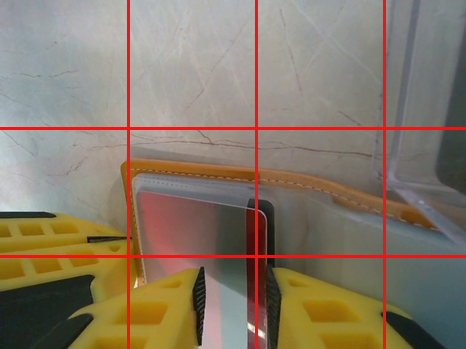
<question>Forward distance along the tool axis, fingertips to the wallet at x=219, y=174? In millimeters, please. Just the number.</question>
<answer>22</answer>
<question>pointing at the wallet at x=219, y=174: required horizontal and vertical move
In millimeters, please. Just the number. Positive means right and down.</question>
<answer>[-5, -29]</answer>
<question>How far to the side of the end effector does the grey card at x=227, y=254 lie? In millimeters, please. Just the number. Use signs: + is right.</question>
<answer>-2</answer>
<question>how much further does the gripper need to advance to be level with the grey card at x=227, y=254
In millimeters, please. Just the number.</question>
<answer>6</answer>
